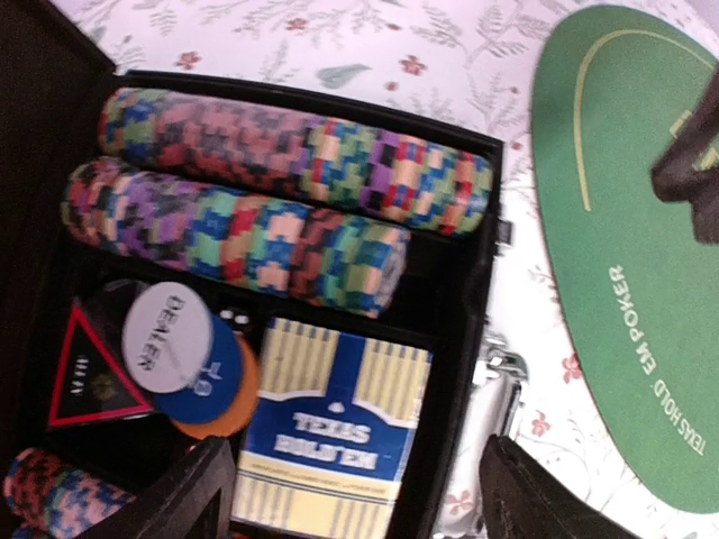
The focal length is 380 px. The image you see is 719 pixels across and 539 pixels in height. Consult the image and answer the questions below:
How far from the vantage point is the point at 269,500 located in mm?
132

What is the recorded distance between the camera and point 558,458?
0.17 metres

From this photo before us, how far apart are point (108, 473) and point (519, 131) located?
285mm

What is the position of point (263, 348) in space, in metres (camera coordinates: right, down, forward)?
(-0.036, 0.033, 0.145)

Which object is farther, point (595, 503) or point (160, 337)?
point (595, 503)

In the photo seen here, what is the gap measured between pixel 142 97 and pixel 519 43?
24.6cm

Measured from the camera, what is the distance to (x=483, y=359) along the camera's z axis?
148 mm

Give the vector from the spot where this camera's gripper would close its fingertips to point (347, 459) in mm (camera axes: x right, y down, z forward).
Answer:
(-4, 25, 44)

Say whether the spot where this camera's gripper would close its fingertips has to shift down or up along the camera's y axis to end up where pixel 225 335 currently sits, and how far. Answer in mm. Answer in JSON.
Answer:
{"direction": "up", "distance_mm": 24}

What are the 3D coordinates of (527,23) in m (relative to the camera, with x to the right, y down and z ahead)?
(0.132, -0.186, 0.235)

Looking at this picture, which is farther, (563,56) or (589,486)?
(563,56)

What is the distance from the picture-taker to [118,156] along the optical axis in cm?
15.1

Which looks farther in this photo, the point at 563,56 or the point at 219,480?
the point at 563,56

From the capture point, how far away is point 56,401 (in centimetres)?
13.2

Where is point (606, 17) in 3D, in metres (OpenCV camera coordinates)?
(0.231, -0.229, 0.251)

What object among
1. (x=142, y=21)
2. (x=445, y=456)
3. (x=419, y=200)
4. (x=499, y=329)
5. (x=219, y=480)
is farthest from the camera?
(x=142, y=21)

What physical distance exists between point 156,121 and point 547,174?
208 millimetres

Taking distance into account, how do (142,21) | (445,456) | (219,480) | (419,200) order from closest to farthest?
(219,480)
(445,456)
(419,200)
(142,21)

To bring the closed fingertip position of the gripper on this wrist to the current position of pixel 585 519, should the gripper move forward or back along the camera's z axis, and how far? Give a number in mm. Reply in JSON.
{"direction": "back", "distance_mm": 43}

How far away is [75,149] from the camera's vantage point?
0.14 metres

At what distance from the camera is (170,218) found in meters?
0.14

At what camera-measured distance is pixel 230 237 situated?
0.14 meters

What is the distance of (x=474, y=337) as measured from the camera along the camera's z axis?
14.4 cm

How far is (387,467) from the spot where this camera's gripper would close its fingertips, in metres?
0.06

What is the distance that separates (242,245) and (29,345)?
0.11m

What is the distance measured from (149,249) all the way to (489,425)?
175 mm

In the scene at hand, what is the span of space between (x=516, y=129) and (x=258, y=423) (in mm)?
210
